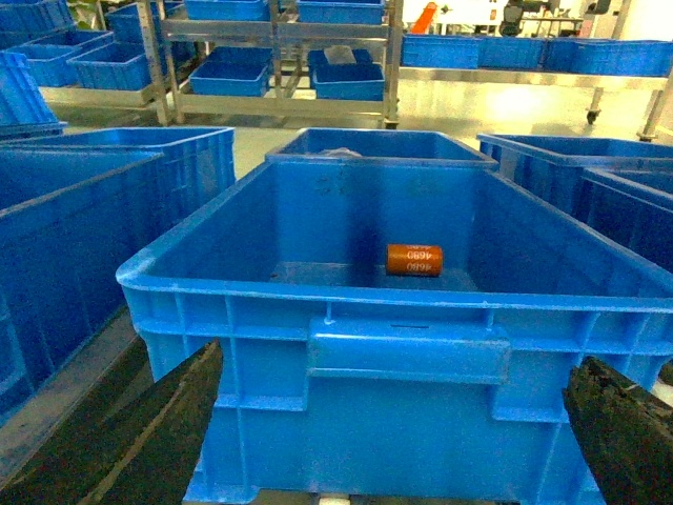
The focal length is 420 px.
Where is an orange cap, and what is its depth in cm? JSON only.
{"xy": [407, 260], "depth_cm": 59.9}
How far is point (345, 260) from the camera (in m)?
0.647
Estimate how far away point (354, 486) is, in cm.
27.1
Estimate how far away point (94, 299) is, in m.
0.452
